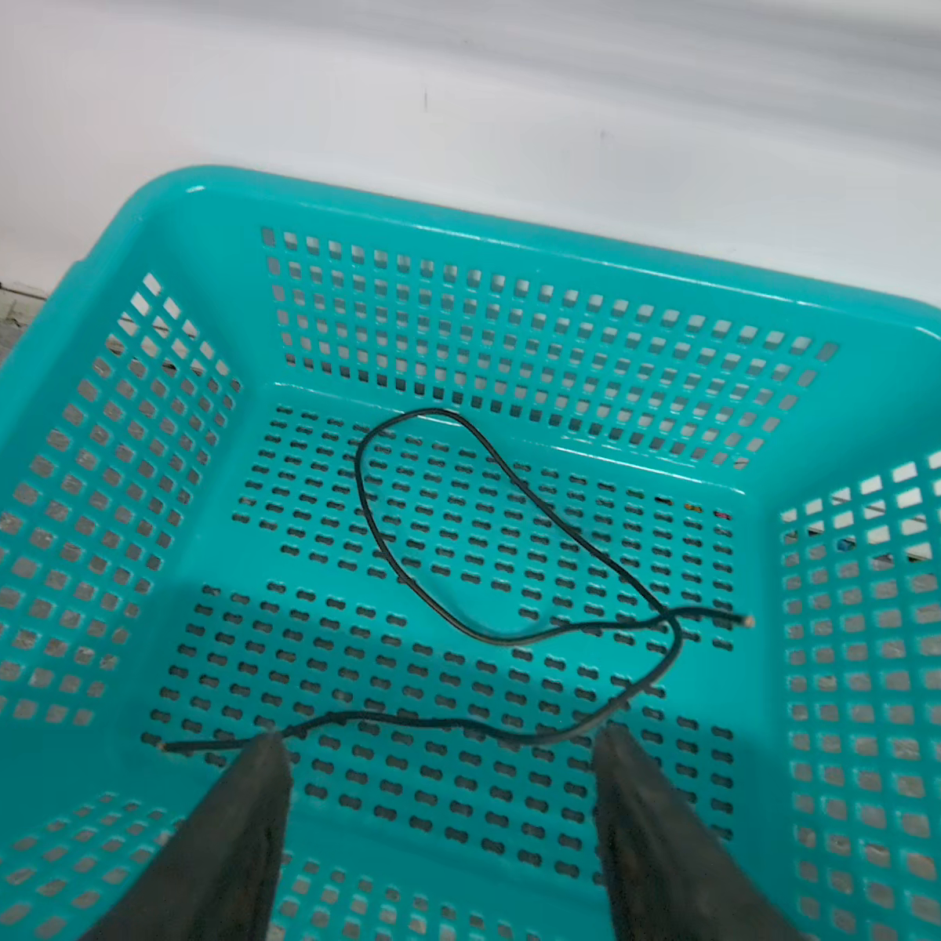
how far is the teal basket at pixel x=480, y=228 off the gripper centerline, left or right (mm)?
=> right: 24
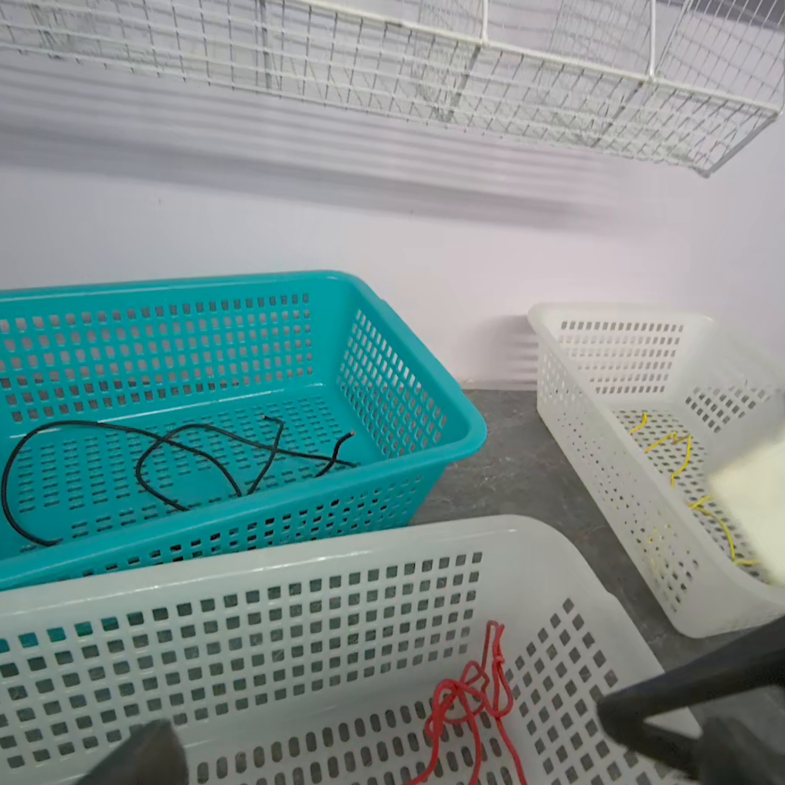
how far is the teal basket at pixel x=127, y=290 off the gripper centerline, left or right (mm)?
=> left: 237
